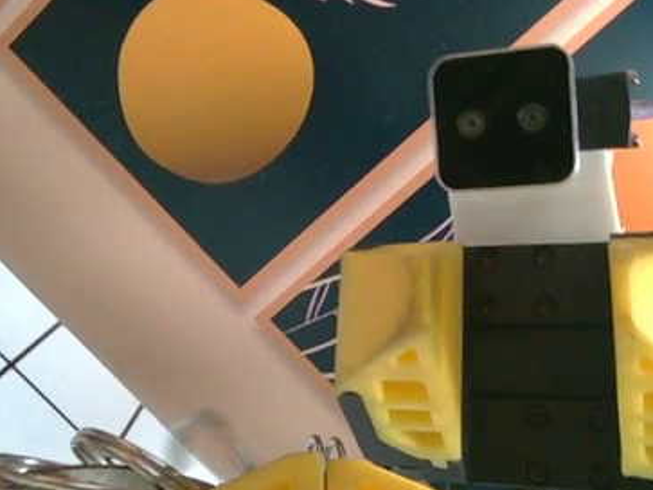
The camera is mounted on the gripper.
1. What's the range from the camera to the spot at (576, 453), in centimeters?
about 19 cm
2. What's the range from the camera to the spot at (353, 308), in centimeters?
about 16 cm
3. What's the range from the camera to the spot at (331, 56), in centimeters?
about 64 cm
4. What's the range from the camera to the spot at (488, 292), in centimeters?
about 21 cm
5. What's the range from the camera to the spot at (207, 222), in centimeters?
about 68 cm
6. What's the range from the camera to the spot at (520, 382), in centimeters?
about 20 cm
